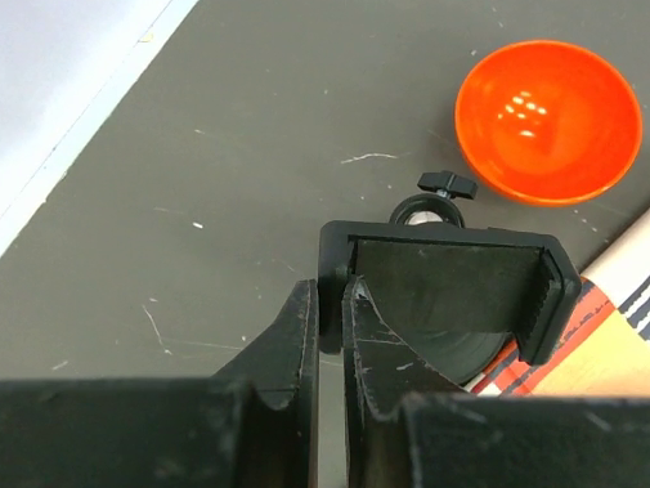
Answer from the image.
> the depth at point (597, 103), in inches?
12.7in
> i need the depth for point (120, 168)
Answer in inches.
15.4in
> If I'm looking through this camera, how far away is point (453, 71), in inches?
15.2in
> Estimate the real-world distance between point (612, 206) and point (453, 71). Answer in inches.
6.0in
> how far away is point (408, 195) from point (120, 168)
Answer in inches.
8.8in
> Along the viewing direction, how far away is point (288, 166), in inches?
14.9in
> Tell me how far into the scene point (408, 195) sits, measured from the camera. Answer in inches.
14.3in
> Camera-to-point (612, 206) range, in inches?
13.7in
